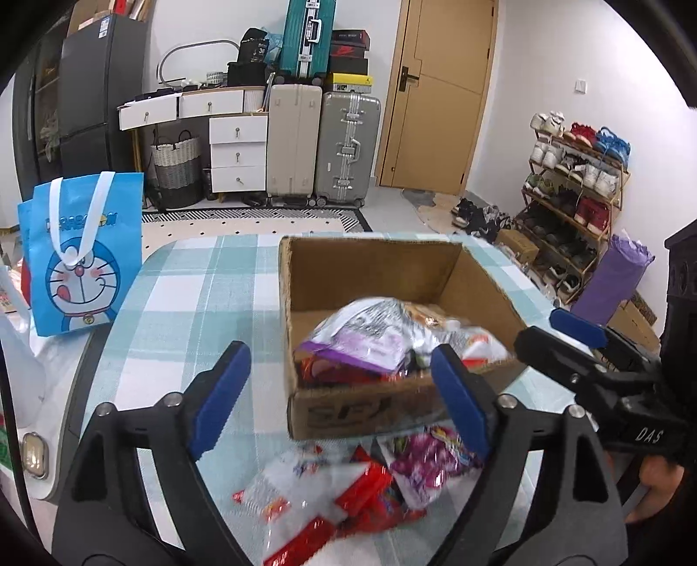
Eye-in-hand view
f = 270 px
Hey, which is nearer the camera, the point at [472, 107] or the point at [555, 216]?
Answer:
point at [555, 216]
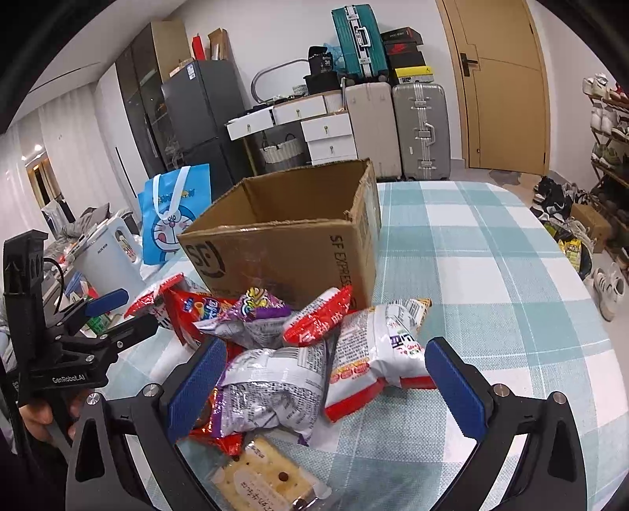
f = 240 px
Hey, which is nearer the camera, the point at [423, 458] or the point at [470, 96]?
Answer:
point at [423, 458]
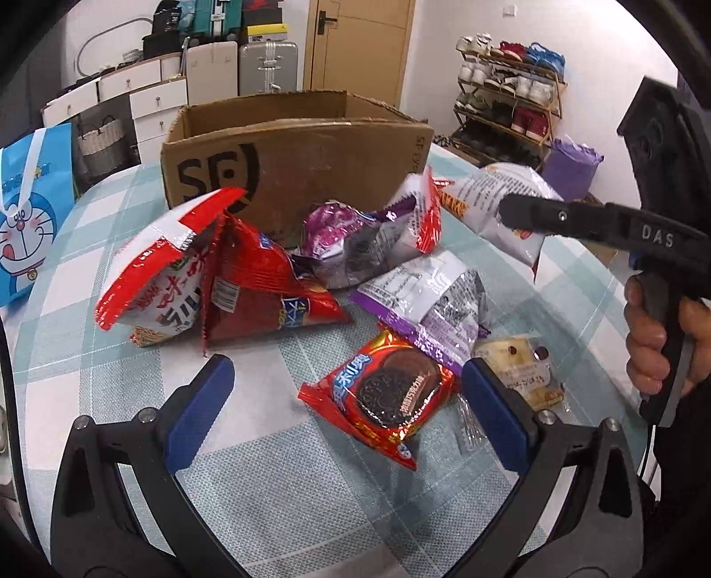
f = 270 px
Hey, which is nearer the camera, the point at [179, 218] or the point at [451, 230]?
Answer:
point at [179, 218]
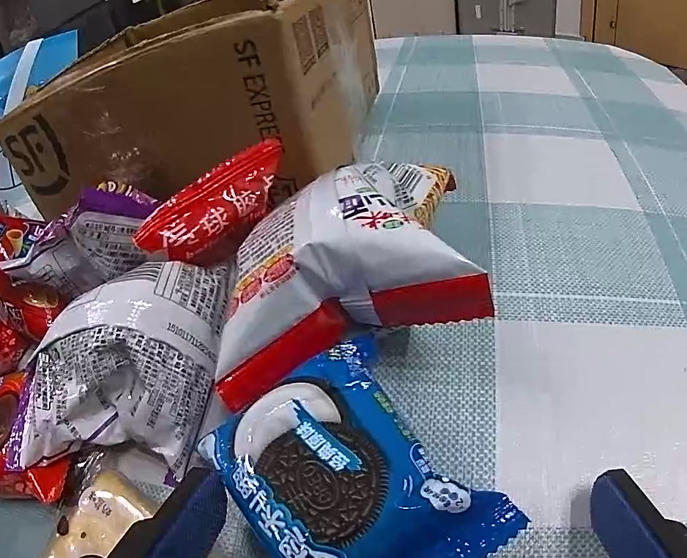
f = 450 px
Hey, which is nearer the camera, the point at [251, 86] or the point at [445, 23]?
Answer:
point at [251, 86]
